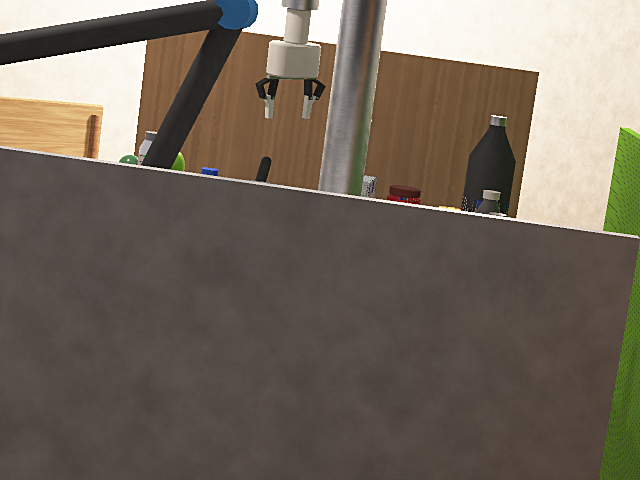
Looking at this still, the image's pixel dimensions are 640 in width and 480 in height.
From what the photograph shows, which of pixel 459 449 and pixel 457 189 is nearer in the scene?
pixel 459 449

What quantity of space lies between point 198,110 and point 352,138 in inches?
10.49

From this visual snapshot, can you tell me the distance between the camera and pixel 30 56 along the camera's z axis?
7.108 ft

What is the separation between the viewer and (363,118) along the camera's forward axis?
2.187 meters

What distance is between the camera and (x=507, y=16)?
5.898 metres

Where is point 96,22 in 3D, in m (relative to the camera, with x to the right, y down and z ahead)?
(-0.335, -0.326, 2.189)

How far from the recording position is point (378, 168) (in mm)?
3147

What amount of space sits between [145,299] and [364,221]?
0.261m

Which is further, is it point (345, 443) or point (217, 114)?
point (217, 114)

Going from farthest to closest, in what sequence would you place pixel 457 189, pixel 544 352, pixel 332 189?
1. pixel 457 189
2. pixel 332 189
3. pixel 544 352

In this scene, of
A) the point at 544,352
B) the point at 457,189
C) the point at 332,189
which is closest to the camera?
the point at 544,352

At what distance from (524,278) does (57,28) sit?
0.914 metres

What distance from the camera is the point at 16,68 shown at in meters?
4.953

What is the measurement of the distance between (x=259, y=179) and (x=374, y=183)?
0.234 meters

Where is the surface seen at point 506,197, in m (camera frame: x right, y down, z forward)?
(0.347, -0.079, 2.716)

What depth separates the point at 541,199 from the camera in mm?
6184

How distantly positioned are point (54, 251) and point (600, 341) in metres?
0.613

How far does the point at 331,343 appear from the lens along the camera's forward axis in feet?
5.335

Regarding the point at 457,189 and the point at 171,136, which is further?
the point at 457,189

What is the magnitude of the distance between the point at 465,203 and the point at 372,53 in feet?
2.048

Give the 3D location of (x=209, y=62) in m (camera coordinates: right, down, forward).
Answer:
(-0.171, -0.275, 2.262)

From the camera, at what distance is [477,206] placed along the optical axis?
8.885ft

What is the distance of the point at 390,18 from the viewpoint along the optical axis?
563.2 cm
